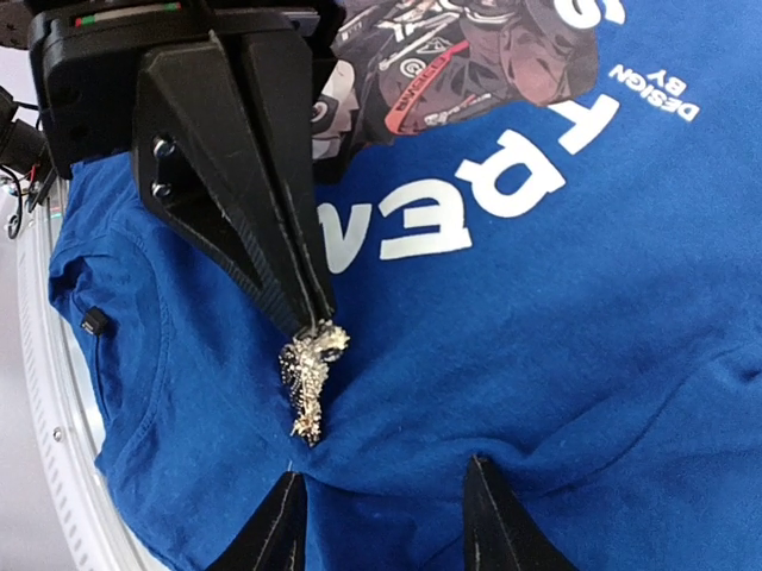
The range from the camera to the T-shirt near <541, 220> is 12 centimeters.
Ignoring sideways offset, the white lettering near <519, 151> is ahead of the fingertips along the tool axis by 7 centimeters.
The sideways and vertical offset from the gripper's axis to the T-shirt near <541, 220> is 5 centimeters right and 5 centimeters up.
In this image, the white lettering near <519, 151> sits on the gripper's right.
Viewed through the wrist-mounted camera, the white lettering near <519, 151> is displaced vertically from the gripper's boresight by 7 centimeters up.
